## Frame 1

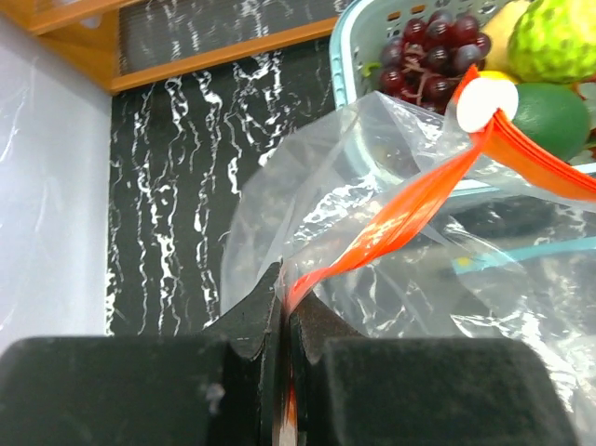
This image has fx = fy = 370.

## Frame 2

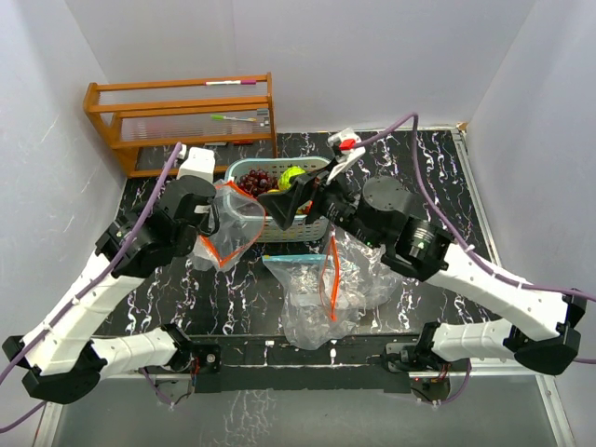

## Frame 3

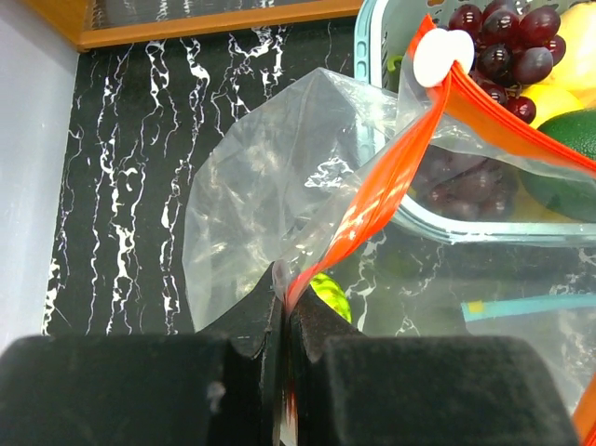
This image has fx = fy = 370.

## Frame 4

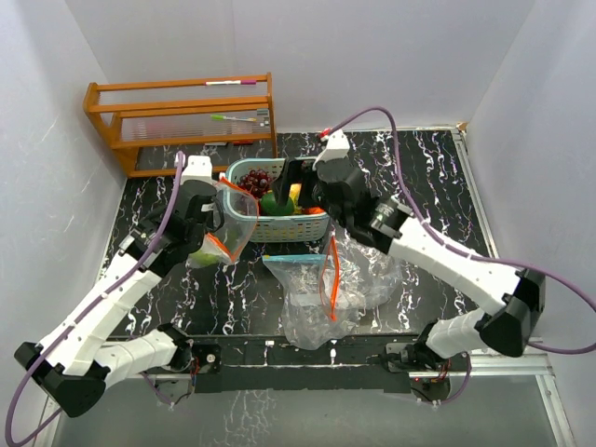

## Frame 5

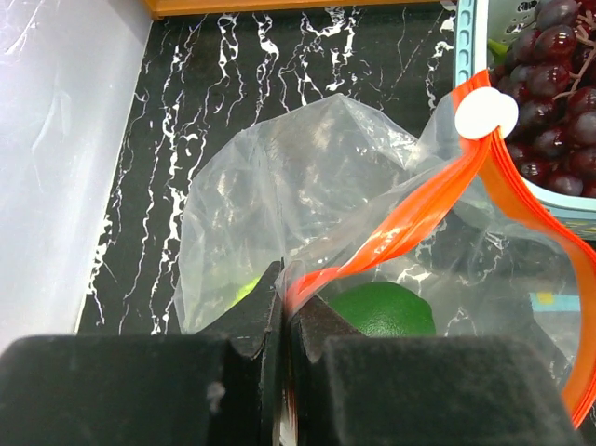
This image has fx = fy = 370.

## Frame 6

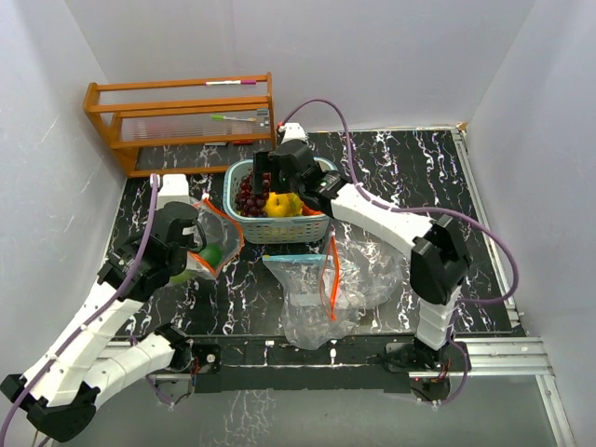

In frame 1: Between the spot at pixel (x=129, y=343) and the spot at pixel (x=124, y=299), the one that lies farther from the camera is the spot at pixel (x=124, y=299).
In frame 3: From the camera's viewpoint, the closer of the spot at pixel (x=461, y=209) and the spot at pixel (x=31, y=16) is the spot at pixel (x=461, y=209).
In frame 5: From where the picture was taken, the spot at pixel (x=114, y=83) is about 48.0 centimeters away.
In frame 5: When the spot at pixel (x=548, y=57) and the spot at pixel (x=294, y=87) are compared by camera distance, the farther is the spot at pixel (x=294, y=87).
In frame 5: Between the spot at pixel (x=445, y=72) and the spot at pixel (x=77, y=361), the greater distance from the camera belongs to the spot at pixel (x=445, y=72).
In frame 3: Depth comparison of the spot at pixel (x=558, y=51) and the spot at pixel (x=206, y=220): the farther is the spot at pixel (x=206, y=220).
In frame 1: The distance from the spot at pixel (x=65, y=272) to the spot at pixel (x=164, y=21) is 41.7 centimeters.
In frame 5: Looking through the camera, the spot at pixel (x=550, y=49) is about 21.0 centimeters away.
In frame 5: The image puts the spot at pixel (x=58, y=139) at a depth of 41.7 centimeters.
